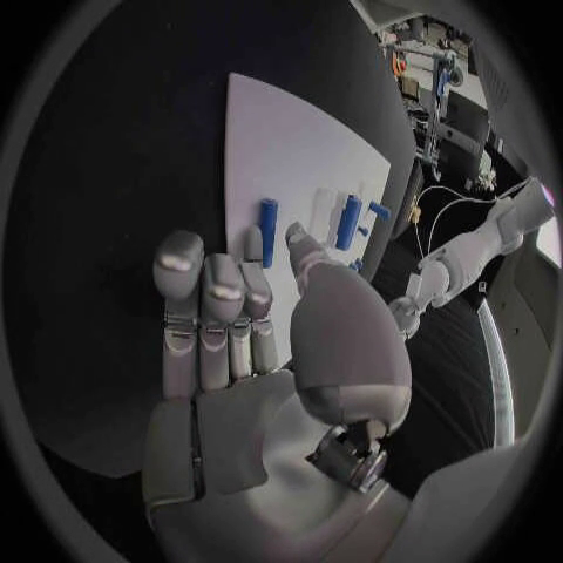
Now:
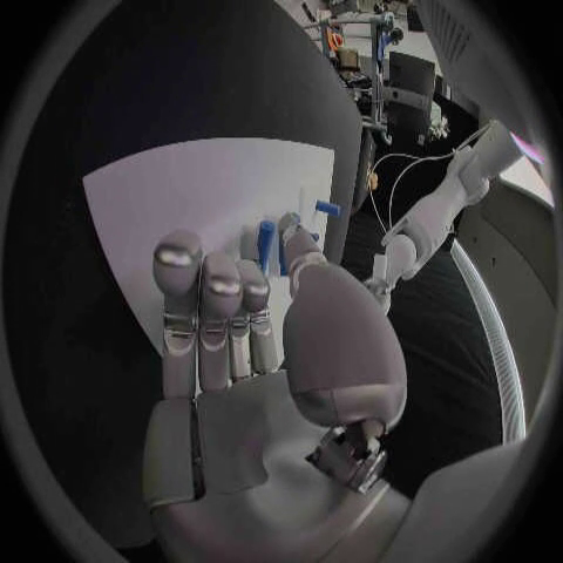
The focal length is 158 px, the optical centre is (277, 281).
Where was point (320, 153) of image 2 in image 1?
[379, 158]
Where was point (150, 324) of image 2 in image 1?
[229, 219]
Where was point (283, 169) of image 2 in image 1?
[352, 155]
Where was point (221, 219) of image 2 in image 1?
[305, 167]
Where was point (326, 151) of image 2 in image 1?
[384, 160]
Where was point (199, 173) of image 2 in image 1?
[301, 122]
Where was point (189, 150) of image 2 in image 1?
[298, 102]
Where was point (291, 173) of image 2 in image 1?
[357, 162]
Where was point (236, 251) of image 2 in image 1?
[308, 201]
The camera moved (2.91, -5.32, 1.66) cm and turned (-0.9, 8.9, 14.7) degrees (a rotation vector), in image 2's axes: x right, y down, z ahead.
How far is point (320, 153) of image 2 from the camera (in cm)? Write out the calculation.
Same point in image 1: (379, 158)
Lens distortion: too large to triangulate
Depth ≈ 23.5 cm
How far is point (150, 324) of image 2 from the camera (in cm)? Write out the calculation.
Same point in image 1: (229, 219)
Lens distortion: too large to triangulate
Depth ≈ 9.3 cm
